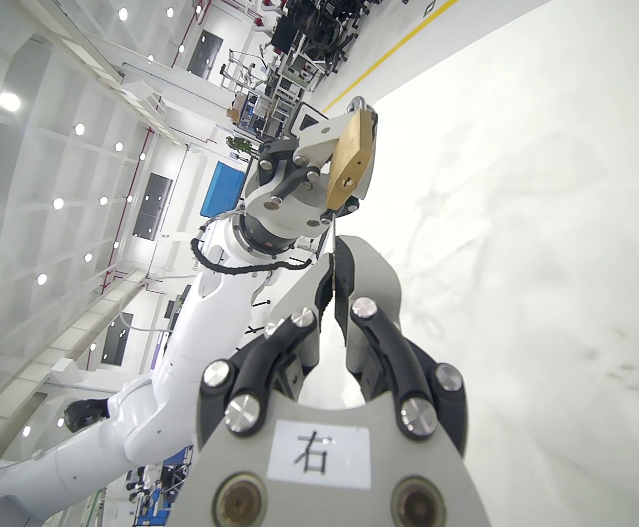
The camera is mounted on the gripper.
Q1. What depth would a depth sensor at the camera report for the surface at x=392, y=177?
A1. 0.43 m

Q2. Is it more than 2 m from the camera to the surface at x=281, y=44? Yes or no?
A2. Yes

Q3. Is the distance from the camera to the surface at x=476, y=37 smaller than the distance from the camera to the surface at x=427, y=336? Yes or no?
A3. No

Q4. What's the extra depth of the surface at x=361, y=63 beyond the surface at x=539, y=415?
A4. 2.86 m

